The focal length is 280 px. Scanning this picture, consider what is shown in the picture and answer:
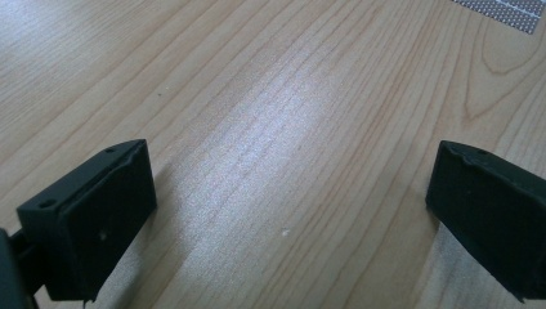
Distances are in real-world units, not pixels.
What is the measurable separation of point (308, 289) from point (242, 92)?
0.076 metres

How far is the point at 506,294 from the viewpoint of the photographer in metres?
0.086

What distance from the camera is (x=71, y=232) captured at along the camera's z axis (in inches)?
2.18

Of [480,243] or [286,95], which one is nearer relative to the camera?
[480,243]

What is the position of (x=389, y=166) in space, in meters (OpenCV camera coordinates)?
(0.043, 0.004, 0.102)

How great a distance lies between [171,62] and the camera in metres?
0.118

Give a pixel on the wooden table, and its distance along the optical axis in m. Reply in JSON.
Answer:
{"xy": [290, 97], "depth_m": 0.113}

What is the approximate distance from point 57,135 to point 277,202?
8.6 cm

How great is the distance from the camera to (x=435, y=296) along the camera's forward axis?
86 mm

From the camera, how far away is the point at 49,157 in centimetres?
10.1

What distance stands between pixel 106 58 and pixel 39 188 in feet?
0.191

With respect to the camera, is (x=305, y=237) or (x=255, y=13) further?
(x=255, y=13)

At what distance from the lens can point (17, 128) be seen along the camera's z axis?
105 millimetres

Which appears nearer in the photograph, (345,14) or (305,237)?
(305,237)

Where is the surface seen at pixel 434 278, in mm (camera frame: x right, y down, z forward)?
(51, 39, 88)

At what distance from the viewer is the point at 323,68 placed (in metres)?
0.118

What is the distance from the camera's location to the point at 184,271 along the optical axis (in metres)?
0.088
